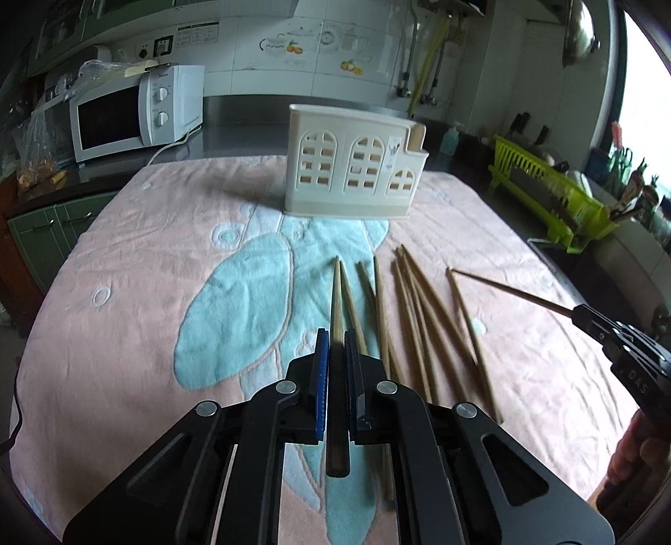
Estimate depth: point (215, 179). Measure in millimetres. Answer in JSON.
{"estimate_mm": 403}

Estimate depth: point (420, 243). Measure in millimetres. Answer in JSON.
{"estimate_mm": 346}

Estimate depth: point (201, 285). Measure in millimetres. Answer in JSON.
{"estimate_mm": 228}

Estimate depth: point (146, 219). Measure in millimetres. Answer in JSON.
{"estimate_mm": 290}

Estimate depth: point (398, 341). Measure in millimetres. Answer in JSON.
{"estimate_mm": 223}

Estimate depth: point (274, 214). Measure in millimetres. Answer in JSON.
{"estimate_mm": 342}

